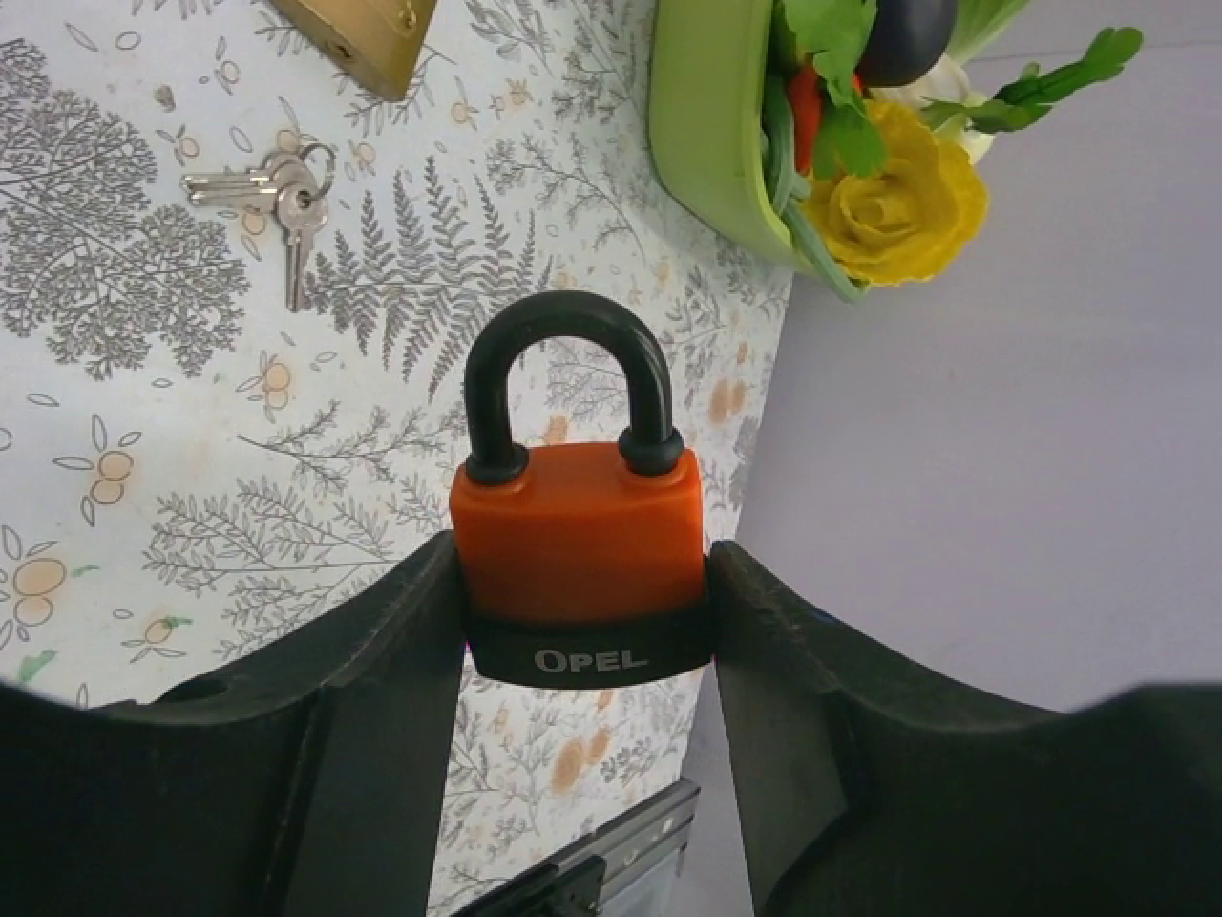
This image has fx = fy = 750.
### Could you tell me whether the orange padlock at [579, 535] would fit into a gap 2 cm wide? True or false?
false

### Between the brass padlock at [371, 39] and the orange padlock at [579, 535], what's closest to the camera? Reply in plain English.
Between the brass padlock at [371, 39] and the orange padlock at [579, 535], the one closer to the camera is the orange padlock.

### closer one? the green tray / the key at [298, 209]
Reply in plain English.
Looking at the green tray and the key at [298, 209], the camera sits closer to the key.

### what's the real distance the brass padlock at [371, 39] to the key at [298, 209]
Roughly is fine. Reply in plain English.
The brass padlock at [371, 39] and the key at [298, 209] are 6 cm apart.

